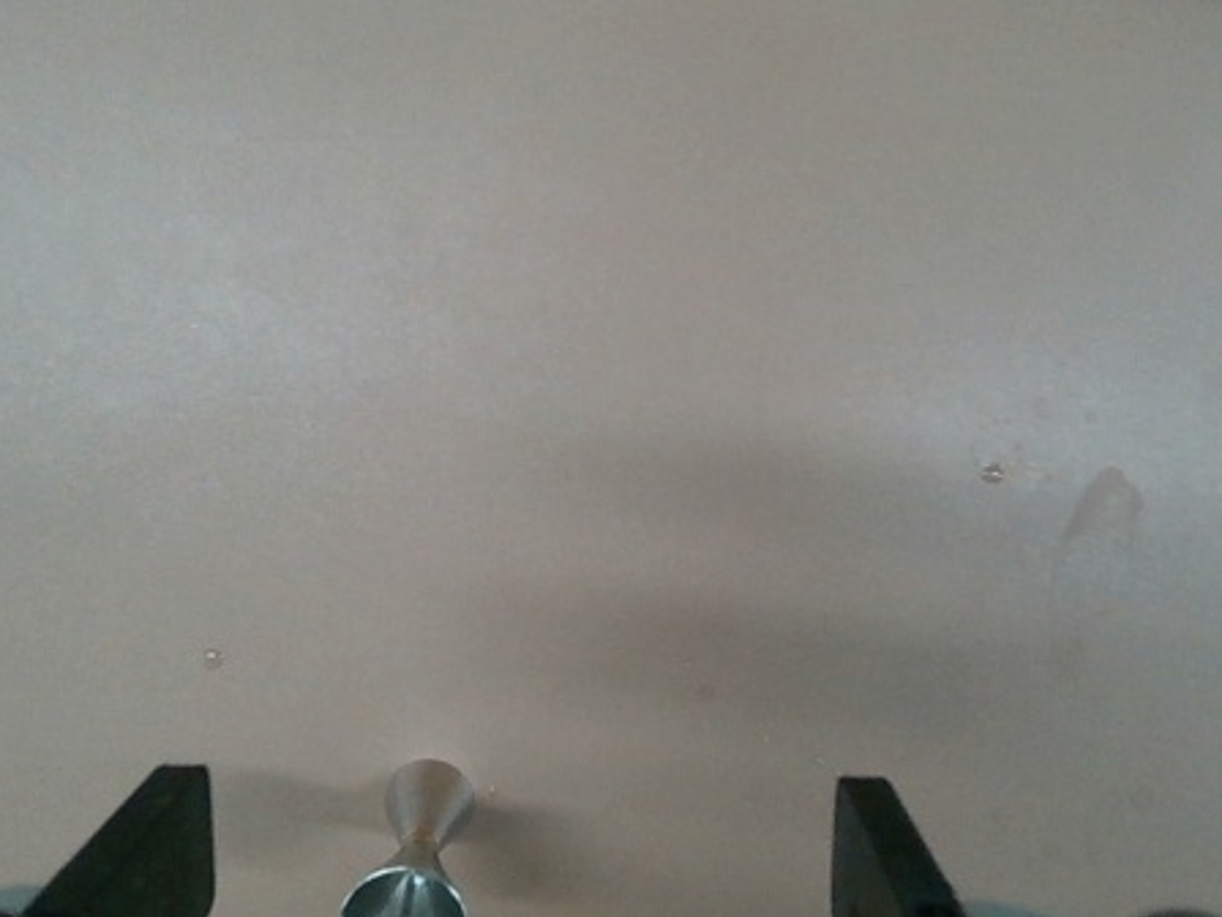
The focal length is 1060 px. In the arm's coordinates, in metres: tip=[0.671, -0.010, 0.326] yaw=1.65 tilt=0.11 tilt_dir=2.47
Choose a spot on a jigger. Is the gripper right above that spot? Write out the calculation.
Jigger: at (410, 885)
Going straight down, the gripper lands at: (516, 554)
Gap right in the picture ≈ -0.043 m
Gap up in the picture ≈ -0.113 m
Picture right, in the arm's axes = (cos(yaw), sin(yaw)) = (cos(1.65), sin(1.65)) = (-0.079, 0.997)
Picture up, in the arm's axes = (-sin(yaw), cos(yaw)) = (-0.997, -0.079)
Move = gap right * picture right + gap up * picture up = -0.043 * (-0.079, 0.997) + (-0.113) * (-0.997, -0.079) = (0.116, -0.034) m
Goal = tip + move = (0.671, -0.010) + (0.116, -0.034) = (0.787, -0.044) m
Distance to move = sqrt(0.116^2 + (-0.034)^2) = 0.121 m
Lined up (within 0.02 m)? 0.121 >= 0.02, so no
